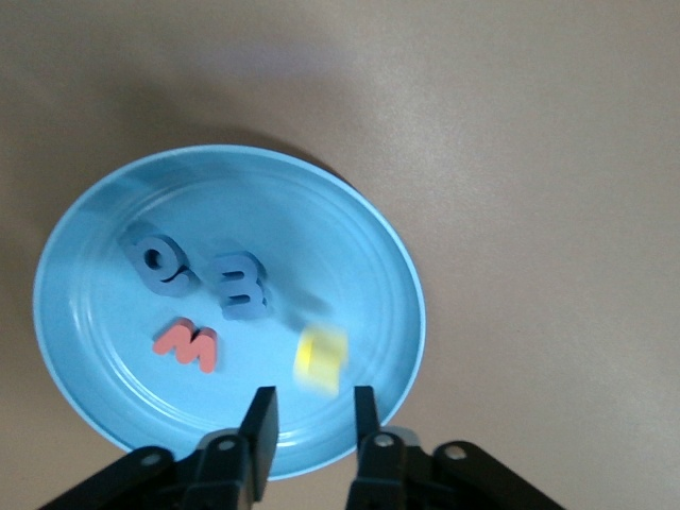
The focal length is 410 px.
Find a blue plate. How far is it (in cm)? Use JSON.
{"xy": [336, 266], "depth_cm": 21.8}
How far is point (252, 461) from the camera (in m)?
0.12
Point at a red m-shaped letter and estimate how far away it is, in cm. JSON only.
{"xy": [202, 347], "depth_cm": 22.5}
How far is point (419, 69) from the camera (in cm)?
19.2
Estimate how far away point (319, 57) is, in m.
0.19
